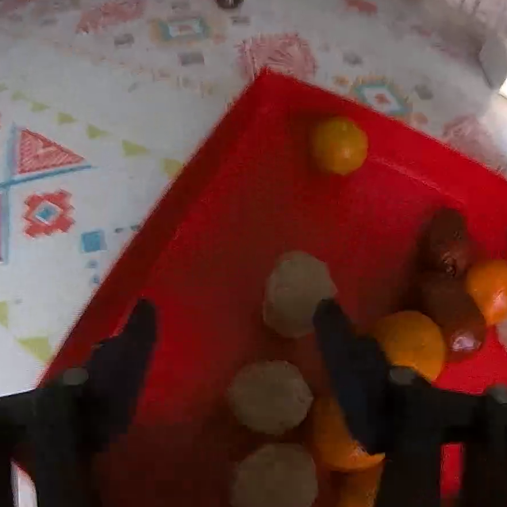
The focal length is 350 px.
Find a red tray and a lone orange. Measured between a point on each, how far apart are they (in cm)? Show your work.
Red tray: at (215, 195), depth ≈ 18.6 cm
Lone orange: at (339, 145), depth ≈ 18.2 cm
Gap in the image plane ≈ 7.1 cm
Depth gap = 18.6 − 18.2 = 0.4 cm
Straight-line distance = √(gap in the image plane² + depth gap²) = √(7.1² + 0.4²) = 7.1 cm
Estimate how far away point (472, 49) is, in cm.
36.4
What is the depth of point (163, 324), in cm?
14.6
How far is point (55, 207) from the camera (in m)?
0.177
